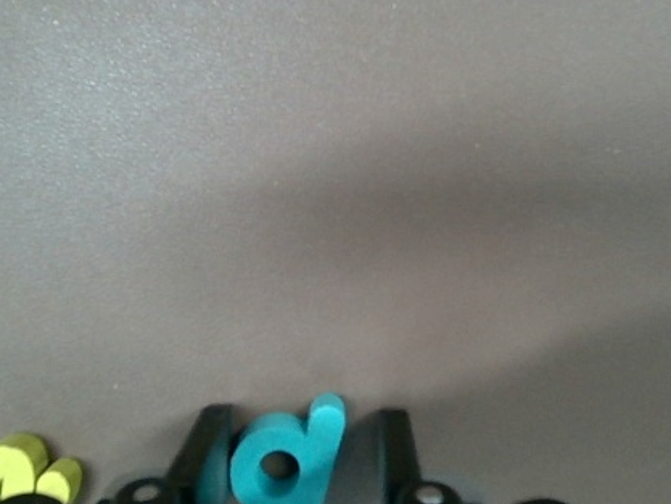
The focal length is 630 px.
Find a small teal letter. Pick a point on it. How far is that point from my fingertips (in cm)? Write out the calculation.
Where the fingertips would meet: at (305, 446), depth ≈ 16.4 cm
Small teal letter: at (295, 498), depth ≈ 14.7 cm
Ahead = object depth - fingertip depth = 14.7 - 16.4 = -1.7 cm
Right of the fingertips ≈ -0.1 cm
Down from the fingertips ≈ 0.6 cm
Total distance = √(ahead² + right² + down²) = √((-1.7)² + (-0.1)² + 0.6²) = 1.8 cm
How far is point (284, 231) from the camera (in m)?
0.149
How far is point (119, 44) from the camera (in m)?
0.144
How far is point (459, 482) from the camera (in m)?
0.157
